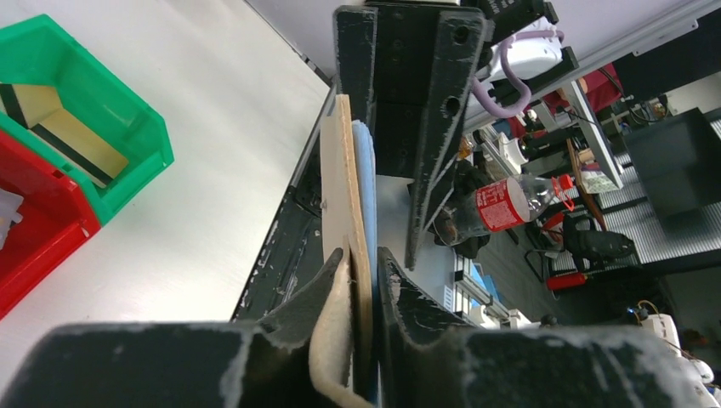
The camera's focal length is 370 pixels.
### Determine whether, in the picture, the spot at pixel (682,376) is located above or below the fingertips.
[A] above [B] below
[B] below

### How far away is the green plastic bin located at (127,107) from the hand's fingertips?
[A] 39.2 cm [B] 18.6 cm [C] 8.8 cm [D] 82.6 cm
[A] 39.2 cm

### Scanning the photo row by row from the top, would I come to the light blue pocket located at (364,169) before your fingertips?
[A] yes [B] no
[A] yes

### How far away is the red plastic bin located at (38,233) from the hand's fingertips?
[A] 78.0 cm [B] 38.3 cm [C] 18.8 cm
[B] 38.3 cm

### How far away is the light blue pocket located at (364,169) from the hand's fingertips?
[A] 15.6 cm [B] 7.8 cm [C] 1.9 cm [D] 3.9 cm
[D] 3.9 cm

